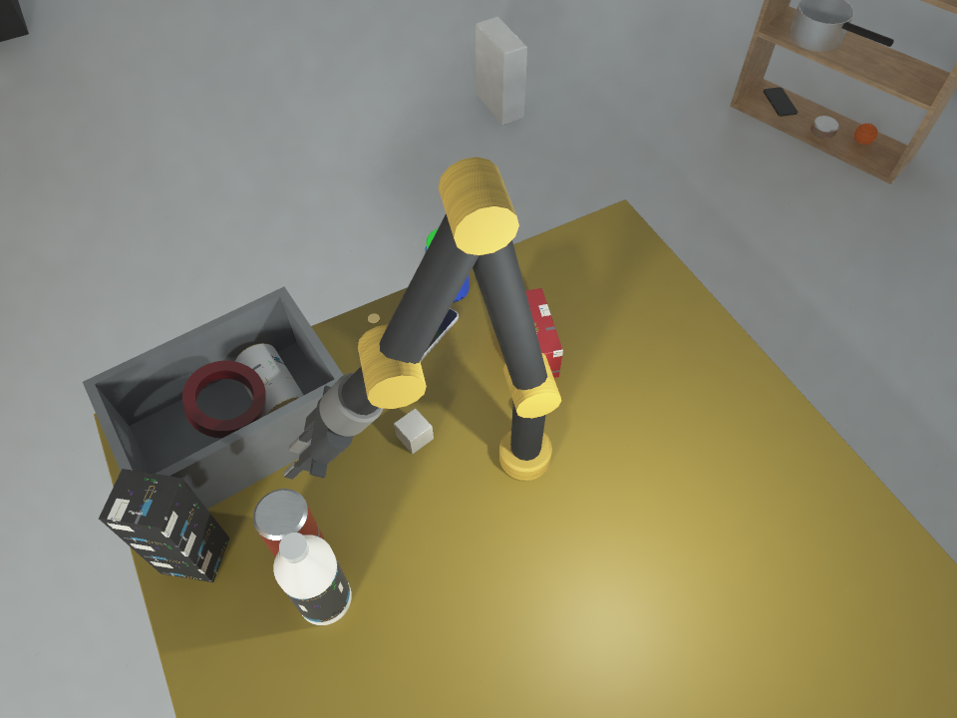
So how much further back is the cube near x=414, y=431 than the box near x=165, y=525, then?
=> The cube near x=414, y=431 is 8.9 inches farther back.
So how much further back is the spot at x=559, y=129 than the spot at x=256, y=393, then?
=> The spot at x=559, y=129 is 62.6 inches farther back.
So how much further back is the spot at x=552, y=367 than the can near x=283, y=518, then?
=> The spot at x=552, y=367 is 8.9 inches farther back.
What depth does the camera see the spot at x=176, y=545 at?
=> Roughly 33.8 inches.
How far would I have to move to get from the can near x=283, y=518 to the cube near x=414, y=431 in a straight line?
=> Around 9.1 inches.
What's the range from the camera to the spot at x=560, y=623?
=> It's 37.0 inches away.
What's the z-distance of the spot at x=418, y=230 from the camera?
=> Estimated at 92.6 inches.
